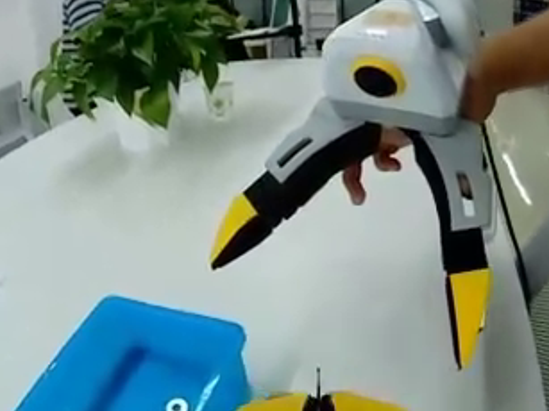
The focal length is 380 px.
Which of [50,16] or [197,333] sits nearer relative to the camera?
[197,333]

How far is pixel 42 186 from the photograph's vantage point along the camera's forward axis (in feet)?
2.08

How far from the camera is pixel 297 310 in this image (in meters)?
0.31

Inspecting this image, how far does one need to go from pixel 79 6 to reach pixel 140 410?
1523 mm

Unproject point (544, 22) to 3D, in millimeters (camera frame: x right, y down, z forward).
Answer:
(191, -138, 199)

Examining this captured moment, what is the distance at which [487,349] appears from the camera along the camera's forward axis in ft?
0.80

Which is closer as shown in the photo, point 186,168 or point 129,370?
point 129,370

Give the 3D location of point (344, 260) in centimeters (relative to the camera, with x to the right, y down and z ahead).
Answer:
(6.8, 5.4, 36.5)

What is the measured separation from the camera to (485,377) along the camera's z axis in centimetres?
22.0

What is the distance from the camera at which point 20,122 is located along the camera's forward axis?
2196 millimetres

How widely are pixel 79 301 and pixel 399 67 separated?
14.02 inches

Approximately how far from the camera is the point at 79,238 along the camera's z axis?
1.481ft

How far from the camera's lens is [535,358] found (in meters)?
0.22

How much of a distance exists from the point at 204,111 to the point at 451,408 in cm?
87.7

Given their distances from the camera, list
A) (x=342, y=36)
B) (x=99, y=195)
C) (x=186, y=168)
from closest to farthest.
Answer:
(x=342, y=36) → (x=99, y=195) → (x=186, y=168)

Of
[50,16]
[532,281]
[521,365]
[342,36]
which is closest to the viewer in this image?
[342,36]

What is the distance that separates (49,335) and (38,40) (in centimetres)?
309.8

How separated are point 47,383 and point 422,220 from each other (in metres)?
0.40

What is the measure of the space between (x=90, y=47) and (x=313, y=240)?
0.52m

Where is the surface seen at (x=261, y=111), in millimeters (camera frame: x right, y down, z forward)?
(-32, -223, 880)

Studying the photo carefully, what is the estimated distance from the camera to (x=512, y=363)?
225mm

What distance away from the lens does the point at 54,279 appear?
0.38m
